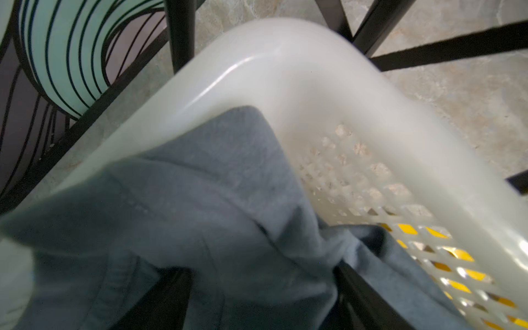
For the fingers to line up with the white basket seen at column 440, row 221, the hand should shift 7.2 cm to the right.
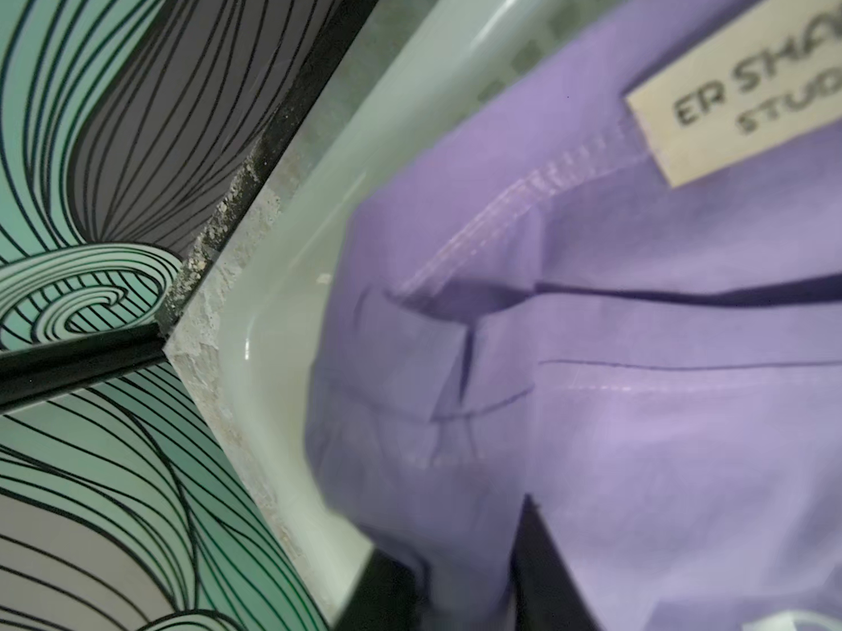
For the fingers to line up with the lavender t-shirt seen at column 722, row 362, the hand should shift 6.3 cm to the right.
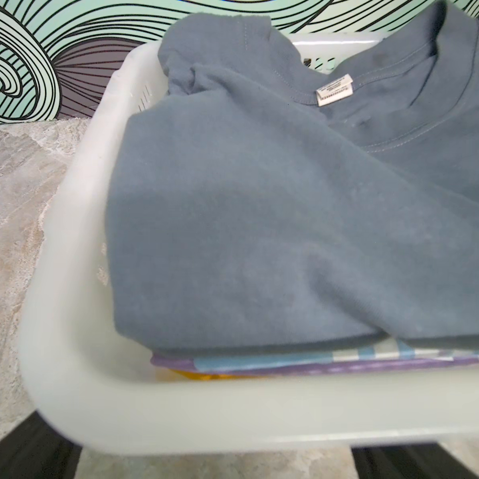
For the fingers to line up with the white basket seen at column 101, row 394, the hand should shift 2.7 cm to the left.
